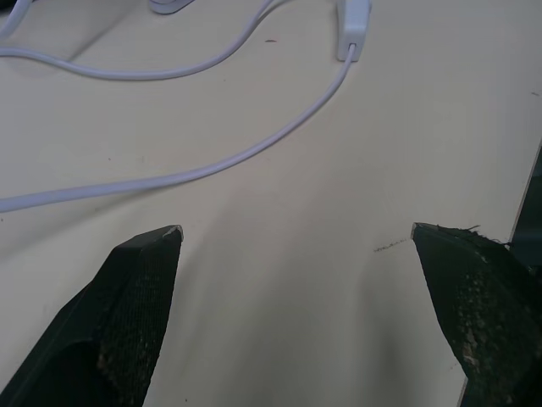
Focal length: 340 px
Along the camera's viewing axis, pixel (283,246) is 144 millimetres out.
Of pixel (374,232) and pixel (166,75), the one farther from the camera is pixel (166,75).
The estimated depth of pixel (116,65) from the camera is 208 millimetres.
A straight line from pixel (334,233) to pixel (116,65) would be 172 millimetres long.
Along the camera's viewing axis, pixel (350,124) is 178 millimetres out.
